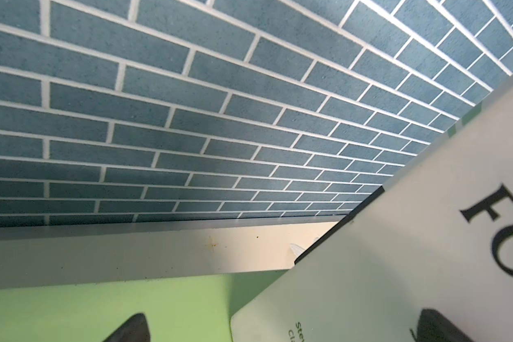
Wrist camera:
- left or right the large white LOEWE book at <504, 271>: right
